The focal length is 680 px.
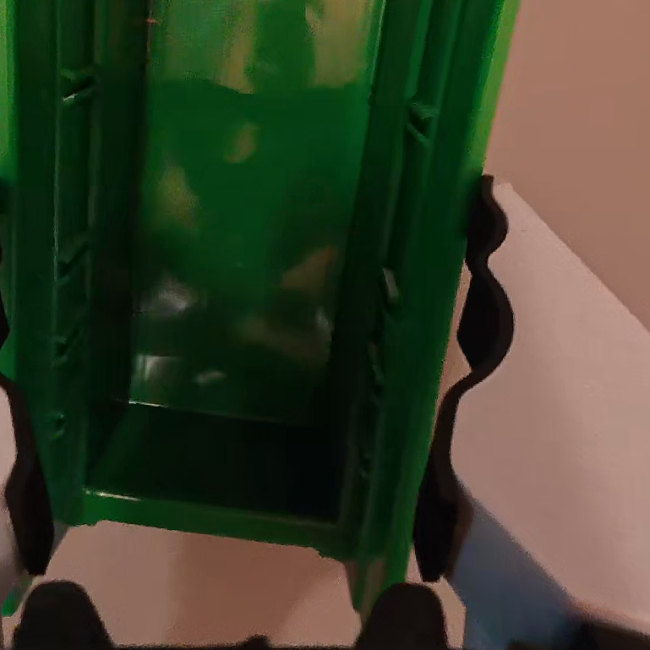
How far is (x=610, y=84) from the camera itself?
255 millimetres

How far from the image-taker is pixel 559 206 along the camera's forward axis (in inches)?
10.83

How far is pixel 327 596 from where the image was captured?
355 millimetres

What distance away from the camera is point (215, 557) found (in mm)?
342

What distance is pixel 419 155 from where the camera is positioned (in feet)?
0.52

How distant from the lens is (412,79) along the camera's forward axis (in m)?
0.16

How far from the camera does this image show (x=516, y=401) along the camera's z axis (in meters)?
0.09
